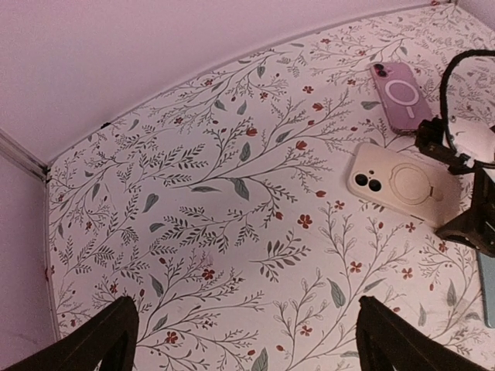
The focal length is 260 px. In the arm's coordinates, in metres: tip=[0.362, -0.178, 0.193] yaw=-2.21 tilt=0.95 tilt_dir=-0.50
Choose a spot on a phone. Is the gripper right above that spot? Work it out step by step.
Phone: at (406, 107)
Going straight down, the gripper lands at: (279, 311)
Gap right in the image ≈ 0.206 m
Gap up in the image ≈ 0.251 m
Image right, in the arm's axes = (cos(yaw), sin(yaw)) = (cos(-2.21), sin(-2.21)) = (-0.597, -0.803)
Image up, in the arm's axes = (-sin(yaw), cos(yaw)) = (0.803, -0.597)
Move = gap right × image right + gap up × image up = 0.206 × (-0.597, -0.803) + 0.251 × (0.803, -0.597) = (0.079, -0.315) m
Goal = tip + move = (0.362, -0.178) + (0.079, -0.315) = (0.441, -0.493) m
Distance to move = √(0.079² + (-0.315)²) = 0.325 m
Lined up (within 0.02 m)? 0.325 ≥ 0.02, so no
